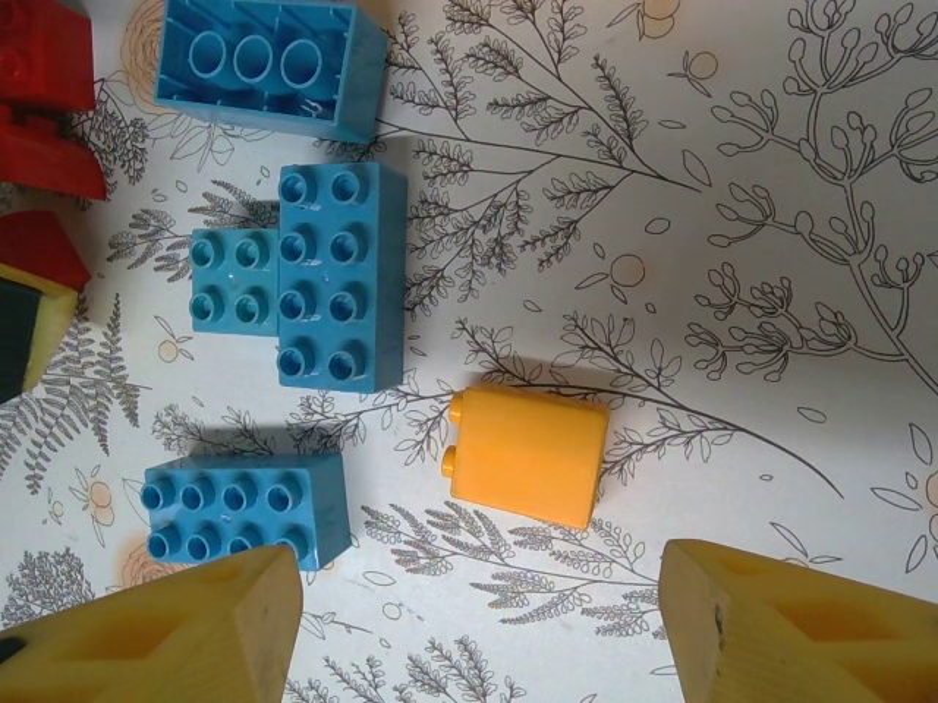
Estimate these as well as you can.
> How far to the left or right of where the gripper is pointing is the light blue brick located at x=343, y=211?
(A) right: 3.6 centimeters
(B) left: 3.6 centimeters
(B)
> Lateral offset direction of the orange lego located at x=525, y=457 relative to the TCP: left or right?
(A) left
(B) right
(B)
> Using the camera on my hand, how far up or down is the light blue brick located at x=343, y=211 from where I point?
(A) up: 4.0 centimeters
(B) down: 4.0 centimeters
(A)
